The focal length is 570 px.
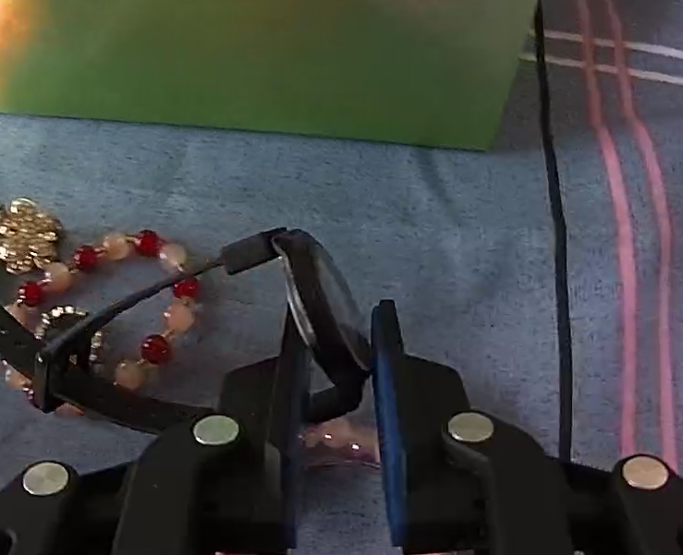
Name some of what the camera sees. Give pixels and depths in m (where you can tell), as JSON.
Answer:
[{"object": "green box", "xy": [187, 38], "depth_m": 0.142}, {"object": "black cable", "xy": [556, 223]}, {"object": "gold flower brooch", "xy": [27, 234], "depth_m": 0.154}, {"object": "black watch", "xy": [321, 301]}]

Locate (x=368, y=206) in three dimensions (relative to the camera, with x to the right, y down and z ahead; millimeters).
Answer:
(8, -21, 171)

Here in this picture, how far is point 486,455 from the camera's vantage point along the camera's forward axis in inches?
2.99

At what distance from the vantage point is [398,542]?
0.073 m

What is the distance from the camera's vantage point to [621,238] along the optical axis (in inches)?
6.29

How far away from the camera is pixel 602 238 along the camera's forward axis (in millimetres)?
160

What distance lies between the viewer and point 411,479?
0.252 feet

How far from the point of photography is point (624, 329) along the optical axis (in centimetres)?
14.9

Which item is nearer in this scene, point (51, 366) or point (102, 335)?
point (51, 366)

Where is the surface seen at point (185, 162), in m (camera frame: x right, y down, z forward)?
(-0.051, -0.037, 0.178)

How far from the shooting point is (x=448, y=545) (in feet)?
0.235

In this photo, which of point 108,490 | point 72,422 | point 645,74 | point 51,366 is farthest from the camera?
point 645,74

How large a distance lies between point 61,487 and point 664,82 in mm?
232

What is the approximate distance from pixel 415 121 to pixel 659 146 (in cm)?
8.9

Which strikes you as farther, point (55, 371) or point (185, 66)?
point (185, 66)

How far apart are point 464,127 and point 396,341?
0.089 m

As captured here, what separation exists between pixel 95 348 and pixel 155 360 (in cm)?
1.8

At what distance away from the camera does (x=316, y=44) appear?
0.142 metres
